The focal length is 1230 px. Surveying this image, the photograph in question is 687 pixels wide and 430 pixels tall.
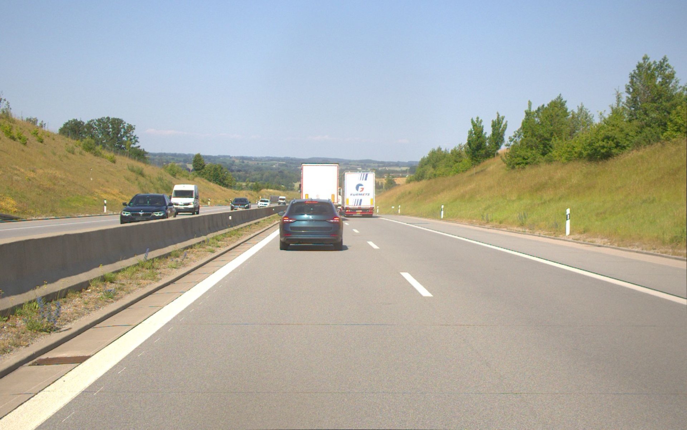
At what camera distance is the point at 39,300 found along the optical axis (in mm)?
14971

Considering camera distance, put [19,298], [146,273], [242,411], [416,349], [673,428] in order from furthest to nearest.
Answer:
[146,273], [19,298], [416,349], [242,411], [673,428]

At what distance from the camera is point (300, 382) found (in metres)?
10.0

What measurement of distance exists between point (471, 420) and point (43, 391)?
3472 millimetres

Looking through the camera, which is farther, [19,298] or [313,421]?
[19,298]

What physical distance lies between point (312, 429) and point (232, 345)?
449cm

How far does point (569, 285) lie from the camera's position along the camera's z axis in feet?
69.9

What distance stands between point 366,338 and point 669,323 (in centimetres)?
418

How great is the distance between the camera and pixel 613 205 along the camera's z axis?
183 ft

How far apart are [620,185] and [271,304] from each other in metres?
46.0

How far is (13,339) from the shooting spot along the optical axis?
496 inches

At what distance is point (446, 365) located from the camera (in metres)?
11.2

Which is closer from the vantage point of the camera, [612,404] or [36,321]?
[612,404]

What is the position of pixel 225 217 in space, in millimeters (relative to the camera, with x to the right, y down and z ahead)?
(-4045, 228, 42948)

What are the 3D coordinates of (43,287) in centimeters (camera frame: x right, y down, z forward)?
(-379, 96, 1559)

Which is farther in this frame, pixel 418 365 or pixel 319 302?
pixel 319 302

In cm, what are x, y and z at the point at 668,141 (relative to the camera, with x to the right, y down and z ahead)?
(1821, -384, 6819)

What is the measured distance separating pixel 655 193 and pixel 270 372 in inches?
1713

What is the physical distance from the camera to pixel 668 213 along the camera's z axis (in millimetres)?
44508

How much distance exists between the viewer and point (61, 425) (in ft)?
26.9

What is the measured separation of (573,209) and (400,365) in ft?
168

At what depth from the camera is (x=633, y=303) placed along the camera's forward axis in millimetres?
17717

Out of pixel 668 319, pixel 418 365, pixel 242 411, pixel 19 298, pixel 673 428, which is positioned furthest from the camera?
pixel 668 319
